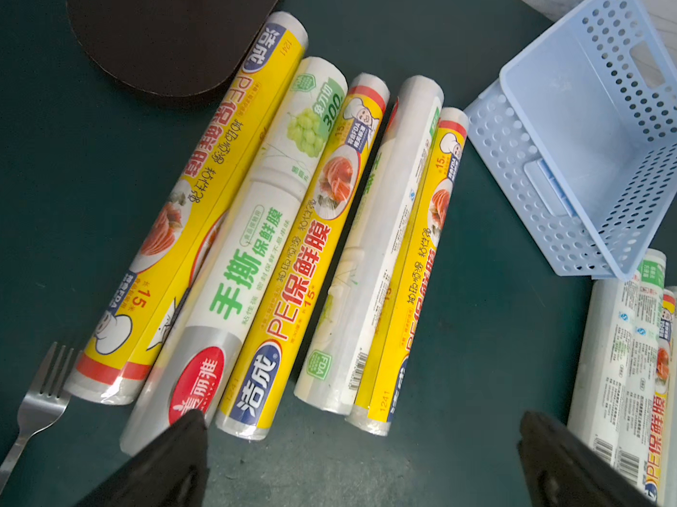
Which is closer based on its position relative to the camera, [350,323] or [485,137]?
[350,323]

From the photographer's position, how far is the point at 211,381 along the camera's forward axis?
224 millimetres

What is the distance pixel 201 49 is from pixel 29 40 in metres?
0.12

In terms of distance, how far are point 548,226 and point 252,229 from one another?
335 millimetres

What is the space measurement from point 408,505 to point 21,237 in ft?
1.21

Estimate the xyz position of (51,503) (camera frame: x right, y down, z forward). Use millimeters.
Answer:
(-182, 150, 228)

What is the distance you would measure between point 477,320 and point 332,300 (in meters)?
0.18

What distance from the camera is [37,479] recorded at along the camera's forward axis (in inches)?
8.96

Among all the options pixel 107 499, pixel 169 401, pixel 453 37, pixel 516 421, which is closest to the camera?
pixel 107 499

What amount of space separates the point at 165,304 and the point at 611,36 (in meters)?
0.65

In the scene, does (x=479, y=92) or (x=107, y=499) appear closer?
(x=107, y=499)

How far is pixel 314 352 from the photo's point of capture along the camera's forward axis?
0.846 feet

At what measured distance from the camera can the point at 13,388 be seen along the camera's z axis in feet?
0.76

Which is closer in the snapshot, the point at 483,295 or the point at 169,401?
the point at 169,401

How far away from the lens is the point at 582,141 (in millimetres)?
457

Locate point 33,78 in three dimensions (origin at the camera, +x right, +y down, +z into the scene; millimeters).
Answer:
(-222, -121, 257)

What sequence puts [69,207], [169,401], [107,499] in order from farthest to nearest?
[69,207], [169,401], [107,499]

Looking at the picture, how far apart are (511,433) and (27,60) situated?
21.08 inches

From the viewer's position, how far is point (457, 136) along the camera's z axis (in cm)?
32.8

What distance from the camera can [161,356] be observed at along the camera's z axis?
0.23 metres

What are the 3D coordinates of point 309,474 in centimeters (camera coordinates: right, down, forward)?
(-2.3, 17.4, 28.0)

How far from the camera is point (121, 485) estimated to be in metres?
0.07

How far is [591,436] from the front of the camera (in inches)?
12.82
